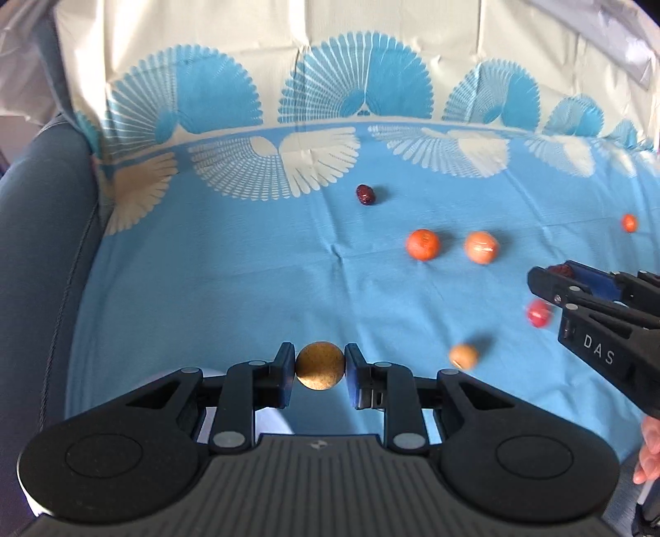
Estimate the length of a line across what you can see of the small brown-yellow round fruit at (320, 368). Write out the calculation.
Real size ≈ 2.1 cm
Edge pixels: (320, 341), (320, 389)
Apparent size = 389 − 341 = 48 px
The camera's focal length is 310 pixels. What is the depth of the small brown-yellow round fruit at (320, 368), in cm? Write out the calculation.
Depth = focal length × real size / apparent size = 310 × 2.1 / 48 = 13.6 cm
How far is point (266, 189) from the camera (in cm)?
41.2
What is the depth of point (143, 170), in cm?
41.8
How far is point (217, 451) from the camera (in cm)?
5.6
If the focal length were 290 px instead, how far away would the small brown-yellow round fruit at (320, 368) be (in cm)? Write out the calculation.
Depth = focal length × real size / apparent size = 290 × 2.1 / 48 = 12.7 cm
